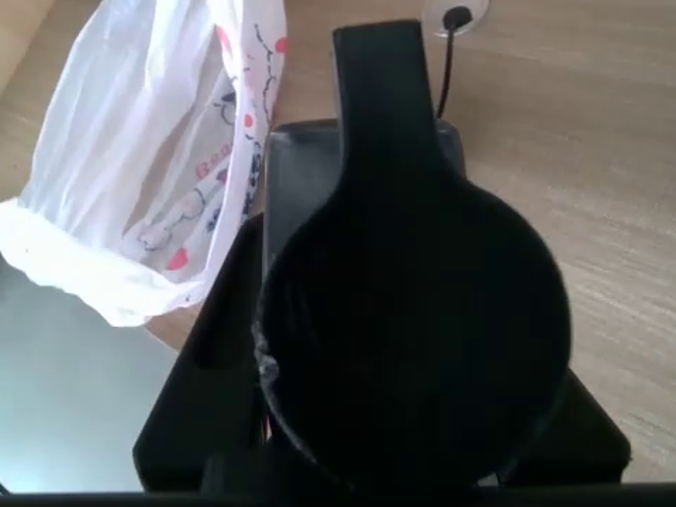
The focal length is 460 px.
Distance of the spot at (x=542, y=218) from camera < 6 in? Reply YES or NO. NO
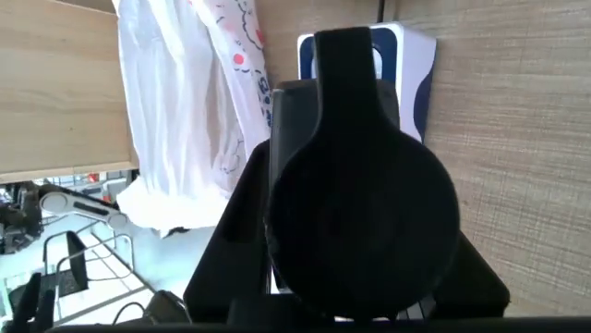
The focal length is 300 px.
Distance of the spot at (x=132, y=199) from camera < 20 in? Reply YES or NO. YES
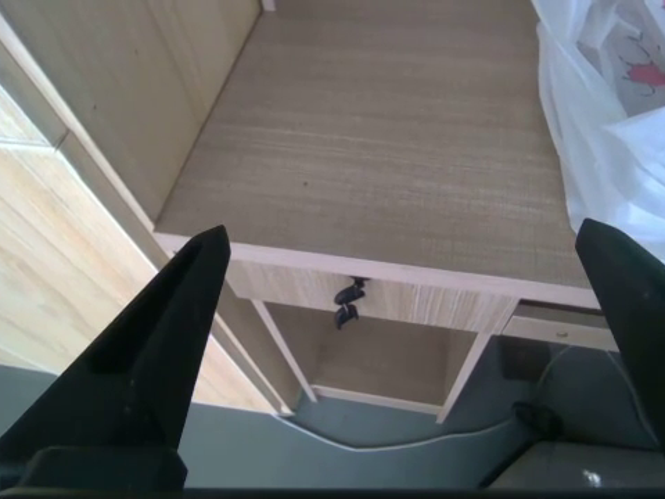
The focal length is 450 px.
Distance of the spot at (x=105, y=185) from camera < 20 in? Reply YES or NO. YES
